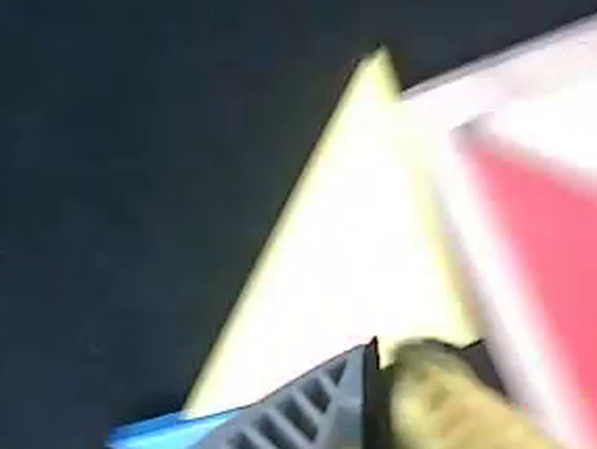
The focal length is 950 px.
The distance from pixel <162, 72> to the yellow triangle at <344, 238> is 2.0 in.
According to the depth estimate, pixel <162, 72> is 7.8 in from the camera.
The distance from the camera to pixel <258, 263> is 8.3 in.
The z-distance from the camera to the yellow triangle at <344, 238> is 7.9 in.
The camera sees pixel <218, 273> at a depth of 8.4 in.
